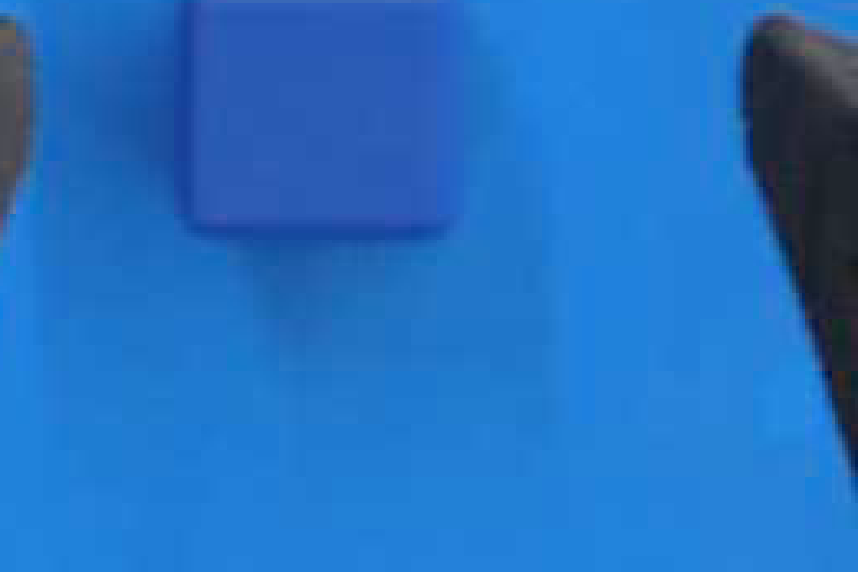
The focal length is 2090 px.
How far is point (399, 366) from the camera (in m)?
0.35
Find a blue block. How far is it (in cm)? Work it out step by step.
Position in the image: (323, 106)
Edges: (179, 106), (461, 106)
Size in the image = 461 - 179 = 282 px
Actual size ~ 4.2 cm
Depth = focal length * actual size / size in the image = 2090 * 4.2 / 282 = 31.1 cm
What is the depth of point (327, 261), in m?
0.35
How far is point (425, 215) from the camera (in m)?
0.31
